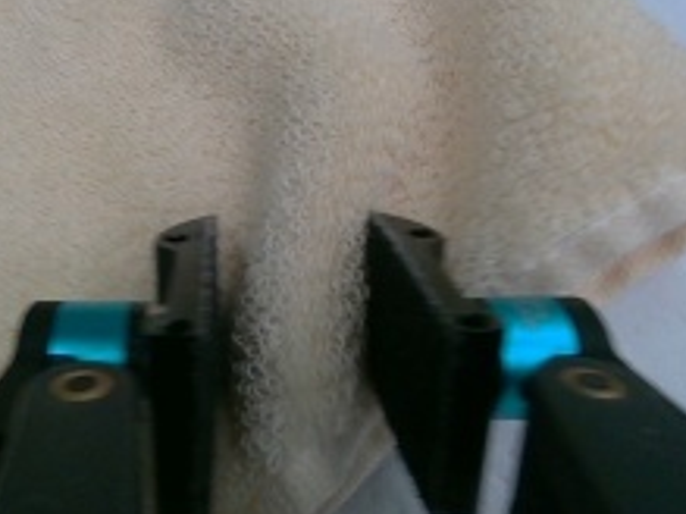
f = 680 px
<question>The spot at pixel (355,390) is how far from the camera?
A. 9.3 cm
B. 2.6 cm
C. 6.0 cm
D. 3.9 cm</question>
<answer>A. 9.3 cm</answer>
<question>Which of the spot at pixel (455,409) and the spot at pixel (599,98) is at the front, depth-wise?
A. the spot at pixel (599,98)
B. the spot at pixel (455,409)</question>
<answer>B. the spot at pixel (455,409)</answer>
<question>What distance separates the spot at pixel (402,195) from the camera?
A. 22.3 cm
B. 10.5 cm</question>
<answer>B. 10.5 cm</answer>
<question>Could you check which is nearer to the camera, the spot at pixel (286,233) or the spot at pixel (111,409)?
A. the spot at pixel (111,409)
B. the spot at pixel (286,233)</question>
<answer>A. the spot at pixel (111,409)</answer>
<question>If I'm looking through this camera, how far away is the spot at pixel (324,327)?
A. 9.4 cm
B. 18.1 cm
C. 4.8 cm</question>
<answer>A. 9.4 cm</answer>
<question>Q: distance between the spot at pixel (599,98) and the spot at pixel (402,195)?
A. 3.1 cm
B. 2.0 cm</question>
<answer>A. 3.1 cm</answer>
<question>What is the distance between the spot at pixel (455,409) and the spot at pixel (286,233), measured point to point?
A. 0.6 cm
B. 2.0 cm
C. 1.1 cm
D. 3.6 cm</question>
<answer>D. 3.6 cm</answer>
